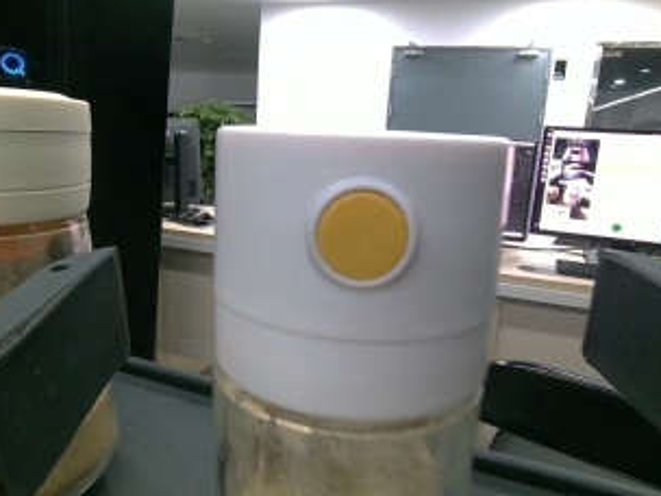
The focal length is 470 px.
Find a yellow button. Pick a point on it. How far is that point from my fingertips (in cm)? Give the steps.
Where the fingertips would meet: pixel (351, 262), depth ≈ 11.2 cm
Yellow button: pixel (362, 229), depth ≈ 8.2 cm
Forward = object depth - fingertip depth = 8.2 - 11.2 = -3.0 cm
Right of the fingertips ≈ 0.0 cm
Down from the fingertips ≈ -0.7 cm
Total distance = sqrt(forward^2 + right^2 + down^2) = sqrt((-3.0)^2 + 0.0^2 + (-0.7)^2) = 3.1 cm
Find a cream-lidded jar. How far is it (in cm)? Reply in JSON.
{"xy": [355, 275], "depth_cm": 8.4}
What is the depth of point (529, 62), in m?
2.865
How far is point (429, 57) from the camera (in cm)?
307.8
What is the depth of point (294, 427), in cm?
9.0
